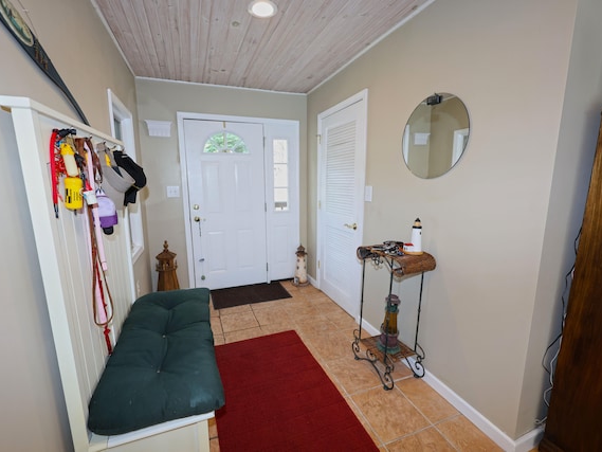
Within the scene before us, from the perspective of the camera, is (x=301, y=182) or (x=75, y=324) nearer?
(x=75, y=324)

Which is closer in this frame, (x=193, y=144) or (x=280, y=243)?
(x=193, y=144)

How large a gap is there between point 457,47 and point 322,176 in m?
1.77

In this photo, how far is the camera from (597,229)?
3.99 ft

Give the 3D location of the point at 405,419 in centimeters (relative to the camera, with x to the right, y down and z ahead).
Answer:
(62, 115, 165)

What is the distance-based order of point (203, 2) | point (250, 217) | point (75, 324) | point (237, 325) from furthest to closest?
point (250, 217)
point (237, 325)
point (203, 2)
point (75, 324)

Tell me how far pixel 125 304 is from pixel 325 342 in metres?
1.61

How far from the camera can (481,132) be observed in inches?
58.3

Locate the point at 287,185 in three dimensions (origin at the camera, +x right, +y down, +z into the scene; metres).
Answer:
(-0.19, -0.53, 3.53)

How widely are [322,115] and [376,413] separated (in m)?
2.77

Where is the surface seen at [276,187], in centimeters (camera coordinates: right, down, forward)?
(-33, -50, 348)

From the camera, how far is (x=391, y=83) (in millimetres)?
2071

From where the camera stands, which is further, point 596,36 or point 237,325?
point 237,325

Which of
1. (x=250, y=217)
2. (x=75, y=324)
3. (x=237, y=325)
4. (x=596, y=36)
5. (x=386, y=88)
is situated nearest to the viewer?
(x=75, y=324)

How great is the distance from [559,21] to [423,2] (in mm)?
821

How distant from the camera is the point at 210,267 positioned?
3319 mm

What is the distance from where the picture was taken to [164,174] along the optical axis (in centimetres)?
292

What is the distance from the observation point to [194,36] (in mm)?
1965

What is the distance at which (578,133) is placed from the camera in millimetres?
1270

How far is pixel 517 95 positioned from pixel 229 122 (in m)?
2.66

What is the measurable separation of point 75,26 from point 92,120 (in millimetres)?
444

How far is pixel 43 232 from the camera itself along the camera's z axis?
75 centimetres

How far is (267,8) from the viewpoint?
167 centimetres
